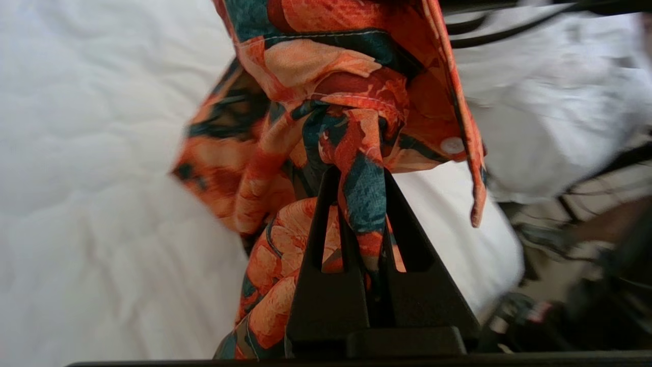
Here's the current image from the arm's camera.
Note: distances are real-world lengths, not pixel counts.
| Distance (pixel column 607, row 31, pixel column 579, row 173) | 0.486 m |
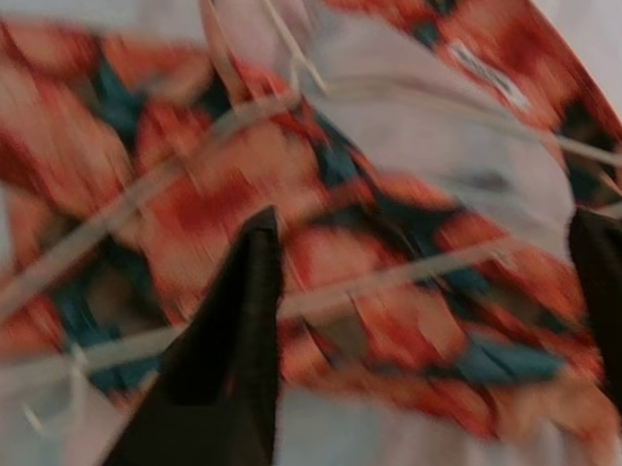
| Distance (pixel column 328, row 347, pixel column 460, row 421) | 0.089 m |
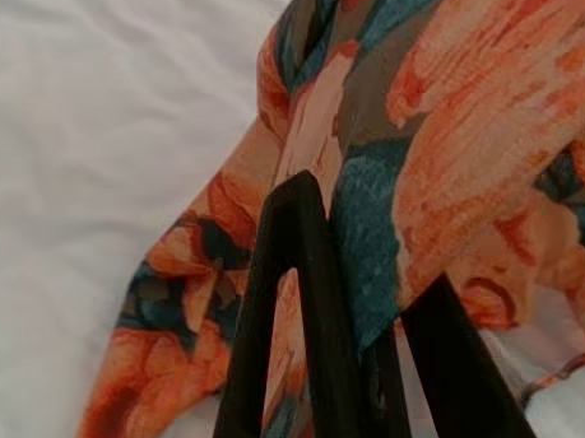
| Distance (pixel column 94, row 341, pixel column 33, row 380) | 0.043 m |
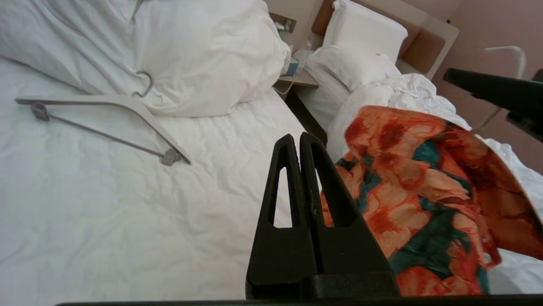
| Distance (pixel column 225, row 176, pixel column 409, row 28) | 2.520 m |
